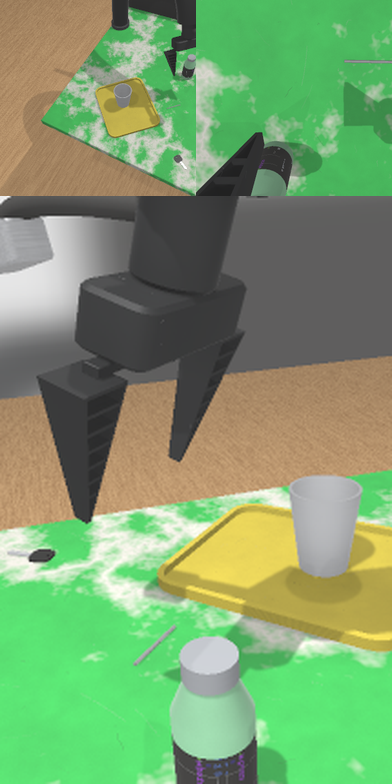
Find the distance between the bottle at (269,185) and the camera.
Estimated at 23.9 cm.
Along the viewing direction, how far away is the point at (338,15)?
That's 27.7 cm.
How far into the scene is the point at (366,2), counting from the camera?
Depth: 27.1 cm.
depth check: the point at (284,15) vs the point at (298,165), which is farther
That's the point at (298,165).
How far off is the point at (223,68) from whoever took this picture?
Depth: 30.7 cm.
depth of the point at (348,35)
Roughly 28.2 cm.
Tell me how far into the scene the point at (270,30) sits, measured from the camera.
Maybe 29.0 cm.
